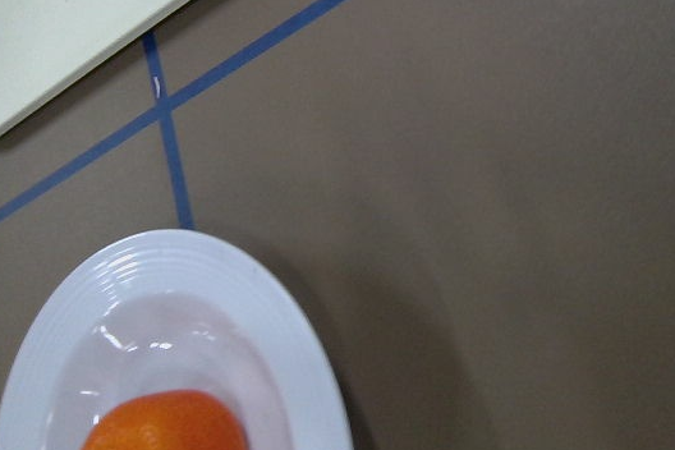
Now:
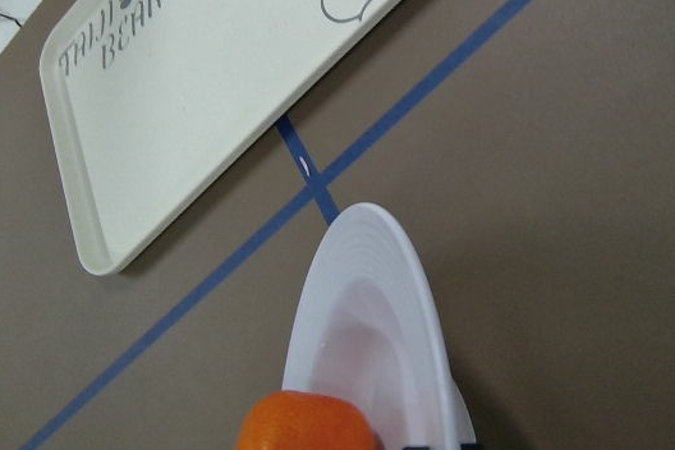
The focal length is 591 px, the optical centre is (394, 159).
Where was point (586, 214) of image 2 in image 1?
[366, 192]
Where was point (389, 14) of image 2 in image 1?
out of view
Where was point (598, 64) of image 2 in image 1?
[414, 57]
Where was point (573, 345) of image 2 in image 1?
[325, 302]
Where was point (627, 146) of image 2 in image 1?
[414, 140]
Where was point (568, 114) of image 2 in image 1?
[378, 97]
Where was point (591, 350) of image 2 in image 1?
[337, 310]
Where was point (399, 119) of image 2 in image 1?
[244, 63]
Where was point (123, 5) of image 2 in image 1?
out of view
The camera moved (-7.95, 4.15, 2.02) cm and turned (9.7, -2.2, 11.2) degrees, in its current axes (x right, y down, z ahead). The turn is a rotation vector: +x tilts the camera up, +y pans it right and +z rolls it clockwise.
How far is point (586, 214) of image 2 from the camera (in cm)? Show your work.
In image 1: (366, 192)
Lens distortion: small
With the camera's turn undone = (366, 192) rotated by (-9.7, 2.2, -11.2) degrees = (405, 296)
Shift in x = 405 - 586 = -181 px
Pixels from centre = 405 - 394 = 11 px
Depth = (focal length * move right - pixels from centre * move ahead) / shift = (591 * (-7.95) - 11 * 2.02) / (-181) = (-4698.45 - 22.22) / (-181) = -4720.67 / (-181) = 26.1 cm
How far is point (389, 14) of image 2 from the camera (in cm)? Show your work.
In image 1: out of view, so can't triangulate
Depth by eye ≈ 35.1 cm
